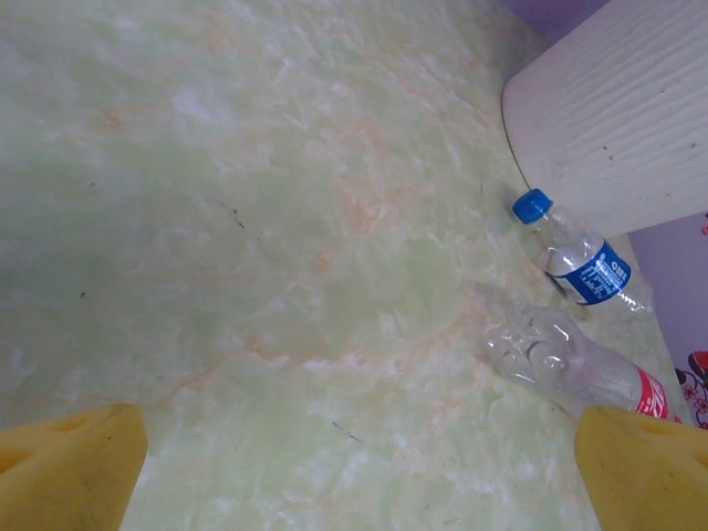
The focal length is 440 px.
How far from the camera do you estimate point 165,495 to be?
16.3 centimetres

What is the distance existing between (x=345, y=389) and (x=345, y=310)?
1.72 inches

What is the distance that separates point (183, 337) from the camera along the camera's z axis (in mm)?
185

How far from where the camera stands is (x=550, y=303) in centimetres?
40.6

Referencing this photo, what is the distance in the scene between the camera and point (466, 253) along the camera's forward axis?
341 mm

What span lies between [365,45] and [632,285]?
31.2 cm

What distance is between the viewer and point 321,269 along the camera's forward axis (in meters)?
0.244

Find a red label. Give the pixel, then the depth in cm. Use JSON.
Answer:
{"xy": [652, 395], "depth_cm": 33.2}

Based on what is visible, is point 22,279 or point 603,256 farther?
point 603,256

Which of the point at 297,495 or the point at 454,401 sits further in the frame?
the point at 454,401

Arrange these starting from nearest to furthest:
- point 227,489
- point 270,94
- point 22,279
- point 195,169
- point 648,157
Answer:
point 22,279, point 227,489, point 195,169, point 270,94, point 648,157

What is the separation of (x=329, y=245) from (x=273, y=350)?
0.238 ft

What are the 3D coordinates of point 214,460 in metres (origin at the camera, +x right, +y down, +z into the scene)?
(-0.057, 0.080, 0.177)

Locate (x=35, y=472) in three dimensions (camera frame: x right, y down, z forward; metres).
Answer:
(-0.048, 0.031, 0.065)

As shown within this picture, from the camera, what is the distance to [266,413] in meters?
0.198

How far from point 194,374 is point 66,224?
0.257ft

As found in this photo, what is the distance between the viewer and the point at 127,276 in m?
0.178

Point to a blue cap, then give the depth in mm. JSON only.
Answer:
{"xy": [532, 207], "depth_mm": 384}

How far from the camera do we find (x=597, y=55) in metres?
0.381
